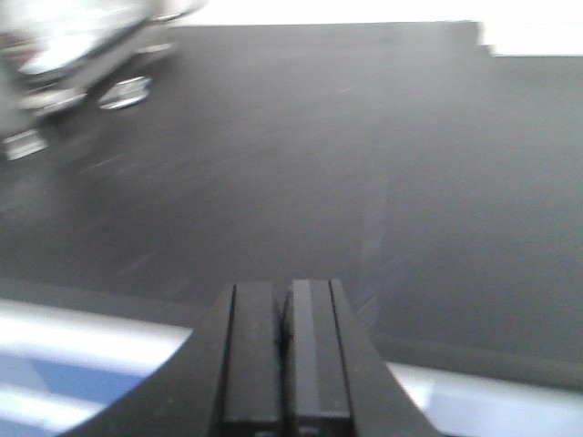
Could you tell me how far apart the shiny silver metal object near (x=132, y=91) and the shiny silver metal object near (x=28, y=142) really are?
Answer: 16.6 centimeters
